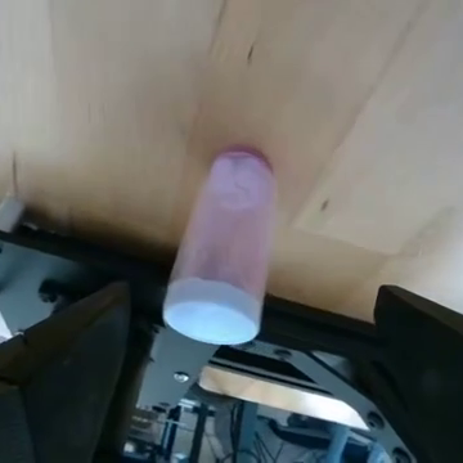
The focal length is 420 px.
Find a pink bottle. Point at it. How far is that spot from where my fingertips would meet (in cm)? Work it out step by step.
Where the fingertips would meet: pixel (252, 308), depth ≈ 11.0 cm
Pink bottle: pixel (221, 247), depth ≈ 12.0 cm
Ahead = object depth - fingertip depth = 12.0 - 11.0 = 1.0 cm
Right of the fingertips ≈ -0.8 cm
Down from the fingertips ≈ -1.5 cm
Distance = √(ahead² + right² + down²) = √(1.0² + (-0.8)² + (-1.5)²) = 2.0 cm
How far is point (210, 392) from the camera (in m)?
0.372
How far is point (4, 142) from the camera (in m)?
0.164
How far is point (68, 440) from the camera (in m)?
0.076
